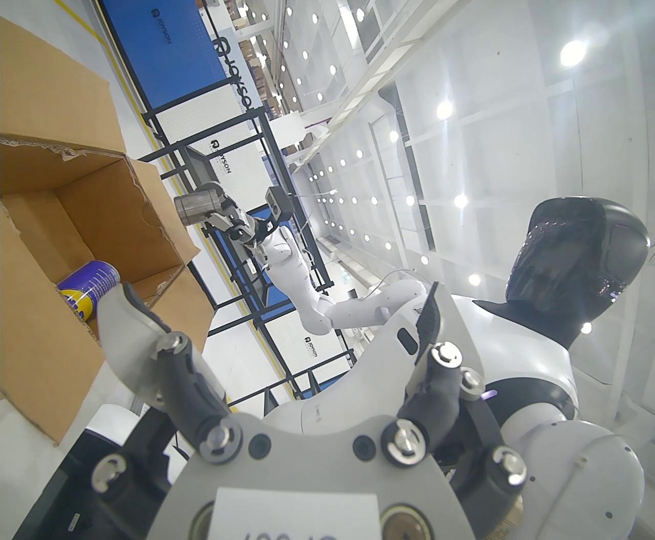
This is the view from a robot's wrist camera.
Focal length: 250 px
[request] What's the depth of the surface at 189,290 in this frame?
[reply] Close to 0.48 m.
[request] Is the camera more than 2 m away from the surface at 182,110? Answer yes or no.
[reply] Yes.
[request] What's the distance from my viewpoint to the surface at 173,227?
[reply] Looks like 0.53 m.
[request] what depth is the surface at 334,218 at
[reply] The camera is 7.35 m from the surface at 334,218.
[request] The surface at 228,291 is how far from the camera?
[reply] The camera is 3.33 m from the surface at 228,291.
[request] Please estimate how far the surface at 182,110 lies from the surface at 173,227.
[reply] They're about 2.94 m apart.
[request] I'd like to know the distance between the surface at 67,110 and the surface at 228,291.
[reply] Straight line: 3.19 m.
[request] How far away from the viewer does the surface at 67,110 sit?
[reply] Roughly 0.28 m.
